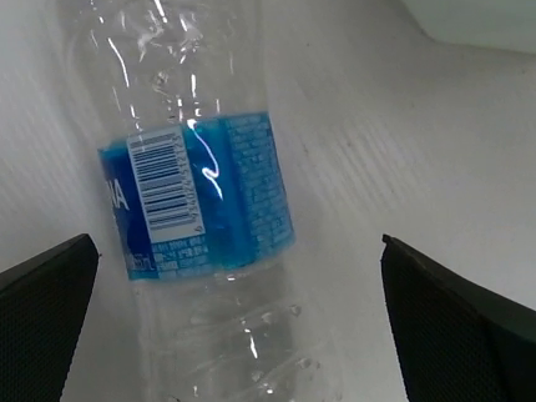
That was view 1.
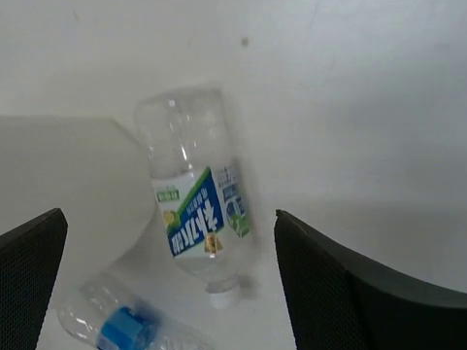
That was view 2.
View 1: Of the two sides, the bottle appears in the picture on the left.
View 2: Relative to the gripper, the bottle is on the left.
